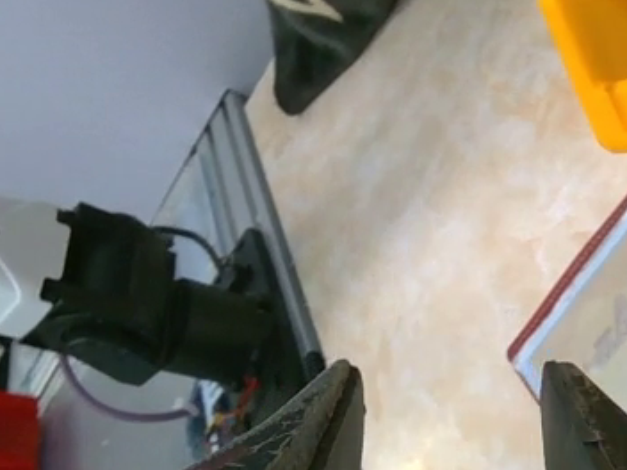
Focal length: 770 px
### Give me the direct distance from pixel (x=168, y=13) to pixel (x=364, y=351). Give it in millimeters. Just the number.
419

### In this image, is pixel (x=390, y=417) over 900 mm away from the camera?
Nope

### Compute the norm of the vector from pixel (x=282, y=212) to pixel (x=617, y=276). Give it in millimeters. Just the number.
339

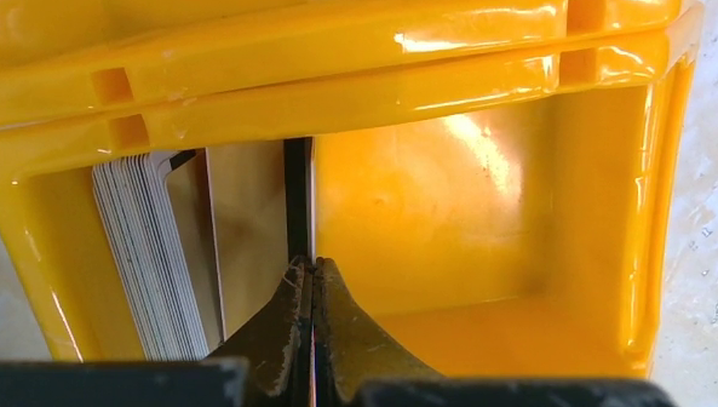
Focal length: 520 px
### Give me the direct distance from pixel (x=250, y=224) to pixel (x=35, y=104). Give it in millimeters. Just the number.
91

### In this image, is pixel (x=101, y=293) over 200 mm away from the camera?
Nope

### Compute the norm of the vector from pixel (x=382, y=193) to pixel (x=74, y=91). Give it in millimeters. Just the number.
113

